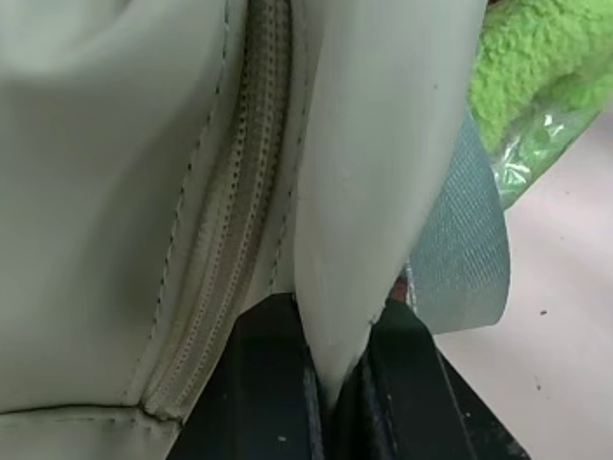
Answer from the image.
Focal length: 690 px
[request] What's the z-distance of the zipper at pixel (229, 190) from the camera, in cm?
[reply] The camera is 9.5 centimeters from the zipper at pixel (229, 190).
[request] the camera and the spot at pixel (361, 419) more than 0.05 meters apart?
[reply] Yes
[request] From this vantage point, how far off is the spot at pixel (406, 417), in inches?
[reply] I'd estimate 2.5 inches.
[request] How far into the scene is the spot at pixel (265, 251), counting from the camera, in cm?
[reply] Somewhere near 9.8 centimeters.
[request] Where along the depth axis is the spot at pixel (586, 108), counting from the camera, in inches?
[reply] Somewhere near 5.8 inches.
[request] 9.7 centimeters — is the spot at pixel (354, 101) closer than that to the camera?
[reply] Yes
